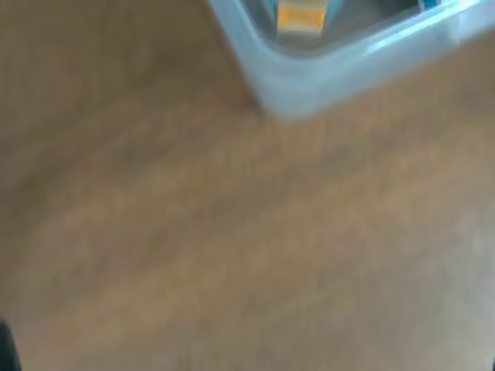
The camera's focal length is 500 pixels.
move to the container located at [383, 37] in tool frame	right: 4.3 cm; up: 3.6 cm; forward: 10.9 cm
